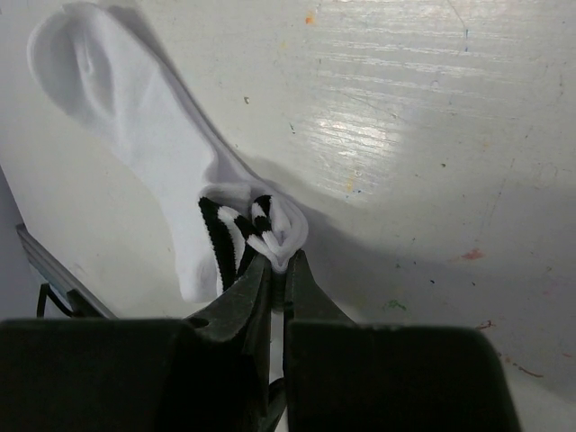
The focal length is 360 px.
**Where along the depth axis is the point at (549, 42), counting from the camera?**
80mm.

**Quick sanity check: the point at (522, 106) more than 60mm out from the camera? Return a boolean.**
True

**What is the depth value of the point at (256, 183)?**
157mm.

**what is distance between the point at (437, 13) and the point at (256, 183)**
94mm.

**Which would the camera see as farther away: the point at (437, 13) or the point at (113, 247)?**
The point at (113, 247).

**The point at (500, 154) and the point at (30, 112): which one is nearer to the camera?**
The point at (500, 154).

